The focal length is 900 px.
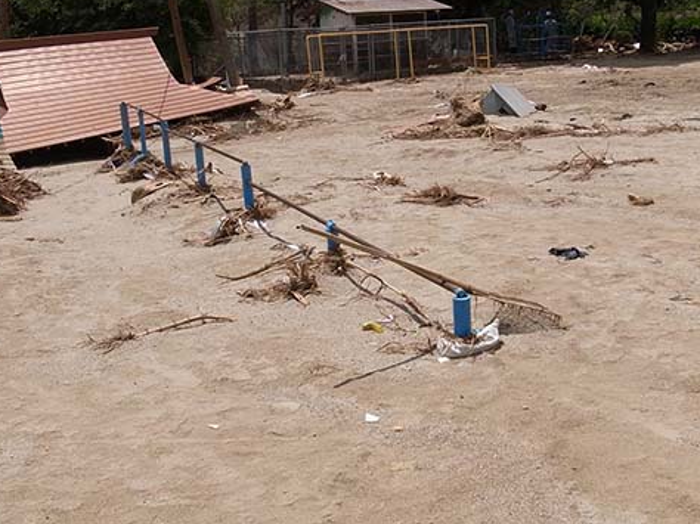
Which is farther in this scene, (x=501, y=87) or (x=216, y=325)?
(x=501, y=87)

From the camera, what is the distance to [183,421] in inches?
205

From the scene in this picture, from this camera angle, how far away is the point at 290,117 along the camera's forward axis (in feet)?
67.8

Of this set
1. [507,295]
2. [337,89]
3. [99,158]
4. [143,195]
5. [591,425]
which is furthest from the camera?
[337,89]

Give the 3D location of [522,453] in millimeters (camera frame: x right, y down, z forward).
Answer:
(843, 938, 4416)

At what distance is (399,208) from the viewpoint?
10094mm

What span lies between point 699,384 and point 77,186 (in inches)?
432

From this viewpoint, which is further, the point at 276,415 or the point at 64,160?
the point at 64,160

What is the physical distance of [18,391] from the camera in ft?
19.3

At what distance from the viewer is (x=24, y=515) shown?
429 centimetres

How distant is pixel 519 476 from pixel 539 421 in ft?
1.91

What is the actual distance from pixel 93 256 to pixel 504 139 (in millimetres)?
7508

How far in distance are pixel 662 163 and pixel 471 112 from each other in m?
4.76

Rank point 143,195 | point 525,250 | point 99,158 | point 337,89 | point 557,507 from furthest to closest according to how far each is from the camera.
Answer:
point 337,89, point 99,158, point 143,195, point 525,250, point 557,507

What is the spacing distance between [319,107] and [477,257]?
49.9ft

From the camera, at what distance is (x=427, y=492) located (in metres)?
4.15

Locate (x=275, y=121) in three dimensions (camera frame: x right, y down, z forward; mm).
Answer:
(-1628, -3073, 19642)

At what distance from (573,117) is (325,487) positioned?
1399 centimetres

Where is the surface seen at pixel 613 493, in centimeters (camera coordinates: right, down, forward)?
(116, 102, 398)

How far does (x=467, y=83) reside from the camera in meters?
25.7

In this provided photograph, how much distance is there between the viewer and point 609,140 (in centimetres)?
1388

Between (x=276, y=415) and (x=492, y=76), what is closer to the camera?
(x=276, y=415)

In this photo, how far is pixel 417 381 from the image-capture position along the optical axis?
5.41m
